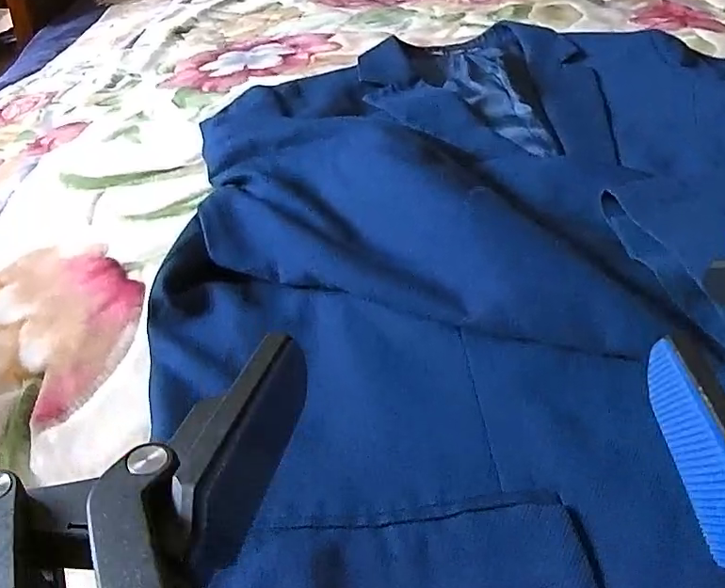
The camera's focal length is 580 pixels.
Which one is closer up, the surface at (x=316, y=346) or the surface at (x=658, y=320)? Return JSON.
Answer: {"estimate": "surface at (x=658, y=320)"}
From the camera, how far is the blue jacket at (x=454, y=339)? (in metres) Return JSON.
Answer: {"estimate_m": 0.228}
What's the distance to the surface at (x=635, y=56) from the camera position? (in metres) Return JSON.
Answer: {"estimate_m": 0.428}
